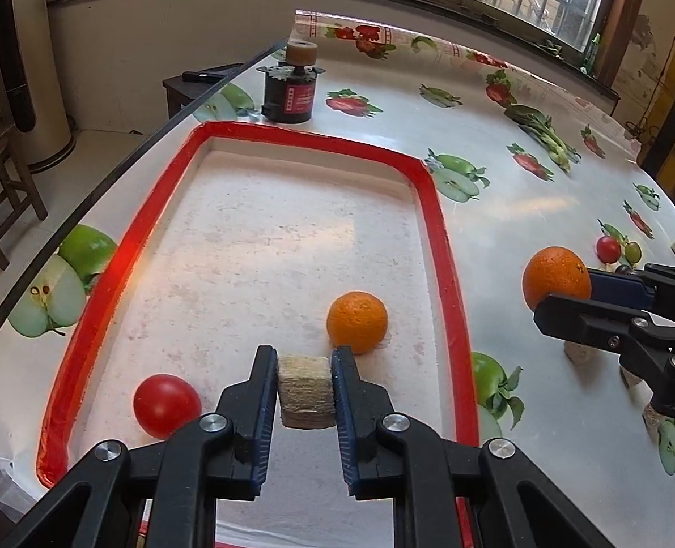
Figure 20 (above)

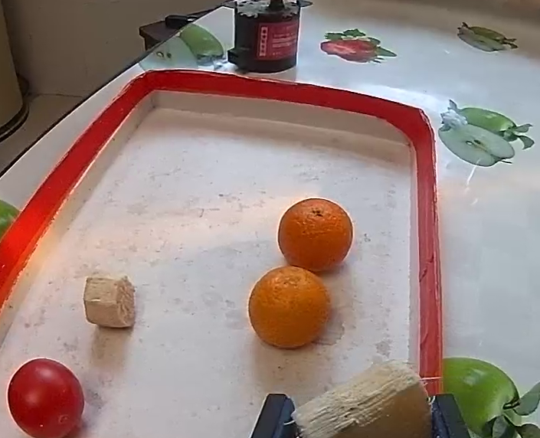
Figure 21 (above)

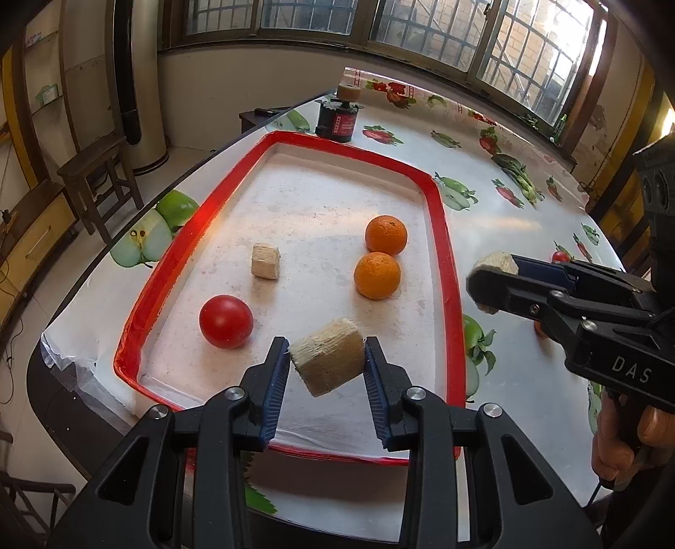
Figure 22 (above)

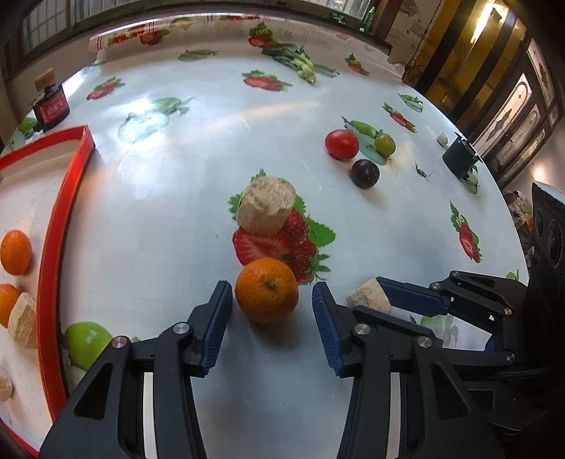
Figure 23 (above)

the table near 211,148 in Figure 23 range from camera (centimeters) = 18
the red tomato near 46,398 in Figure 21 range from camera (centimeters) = 15
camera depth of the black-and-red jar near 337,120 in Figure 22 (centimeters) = 33
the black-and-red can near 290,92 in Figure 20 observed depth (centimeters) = 33
